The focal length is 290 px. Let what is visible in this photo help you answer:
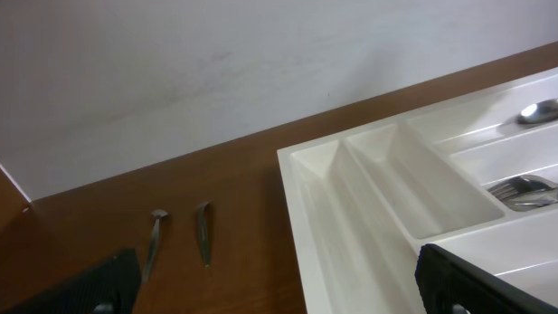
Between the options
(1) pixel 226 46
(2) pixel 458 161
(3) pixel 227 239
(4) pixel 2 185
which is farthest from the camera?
(4) pixel 2 185

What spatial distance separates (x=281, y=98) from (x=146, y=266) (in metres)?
0.39

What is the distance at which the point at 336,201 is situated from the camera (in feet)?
1.22

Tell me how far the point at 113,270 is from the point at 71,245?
47.6 centimetres

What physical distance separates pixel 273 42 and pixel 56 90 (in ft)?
1.38

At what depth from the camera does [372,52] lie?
57.7cm

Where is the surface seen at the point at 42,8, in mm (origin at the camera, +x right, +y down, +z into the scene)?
(-398, -249, 492)

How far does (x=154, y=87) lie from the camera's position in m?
0.56

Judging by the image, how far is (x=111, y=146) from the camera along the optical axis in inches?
24.03

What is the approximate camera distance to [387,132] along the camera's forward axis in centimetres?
39.6

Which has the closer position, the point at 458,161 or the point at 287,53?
the point at 458,161

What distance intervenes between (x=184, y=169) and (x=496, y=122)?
1.724 feet

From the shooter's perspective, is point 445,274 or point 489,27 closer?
point 445,274

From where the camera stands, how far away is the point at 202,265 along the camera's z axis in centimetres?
34.1

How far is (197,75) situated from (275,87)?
5.98 inches

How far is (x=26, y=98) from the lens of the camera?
1.811 feet

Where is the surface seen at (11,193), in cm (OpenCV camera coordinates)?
(-56.4, 7.6, 61.5)

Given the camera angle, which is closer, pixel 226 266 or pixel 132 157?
pixel 226 266

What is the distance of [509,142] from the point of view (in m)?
0.31

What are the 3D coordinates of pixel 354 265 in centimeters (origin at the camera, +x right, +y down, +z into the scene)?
(7.3, 10.5, 28.4)

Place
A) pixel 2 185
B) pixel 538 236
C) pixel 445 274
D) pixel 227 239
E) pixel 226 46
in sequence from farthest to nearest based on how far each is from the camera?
pixel 2 185 > pixel 226 46 > pixel 227 239 > pixel 538 236 > pixel 445 274

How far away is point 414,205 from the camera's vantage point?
0.33m

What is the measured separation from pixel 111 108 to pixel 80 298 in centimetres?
59.4
